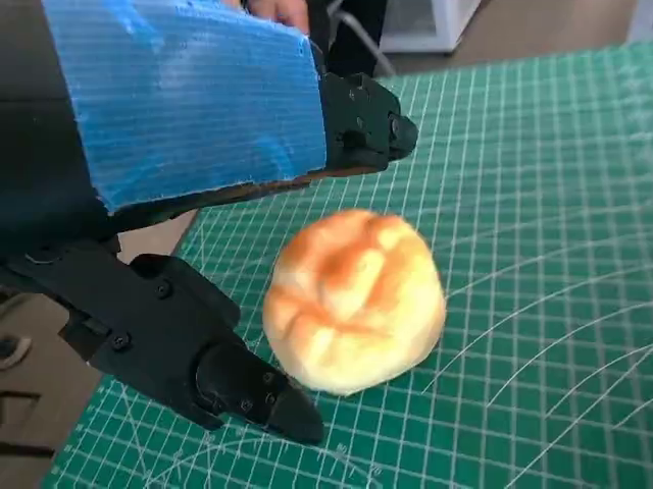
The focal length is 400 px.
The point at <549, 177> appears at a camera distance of 20.2 centimeters.
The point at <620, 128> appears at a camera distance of 20.6 centimeters.
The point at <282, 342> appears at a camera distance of 15.4 centimeters.
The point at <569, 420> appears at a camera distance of 13.7 centimeters.
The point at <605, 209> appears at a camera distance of 18.1 centimeters.
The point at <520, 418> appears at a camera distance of 14.2 centimeters.
